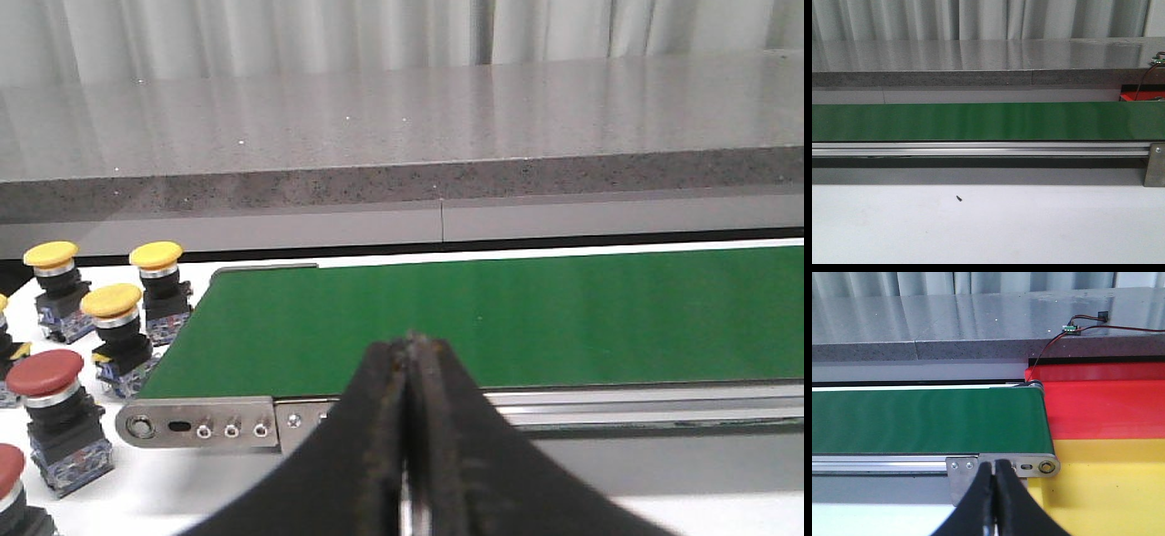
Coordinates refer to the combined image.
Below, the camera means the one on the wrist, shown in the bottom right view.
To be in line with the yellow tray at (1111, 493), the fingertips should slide 5.1 inches right.
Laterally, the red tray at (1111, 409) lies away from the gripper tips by 7.6 inches right.
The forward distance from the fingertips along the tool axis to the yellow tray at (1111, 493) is 6.8 inches.
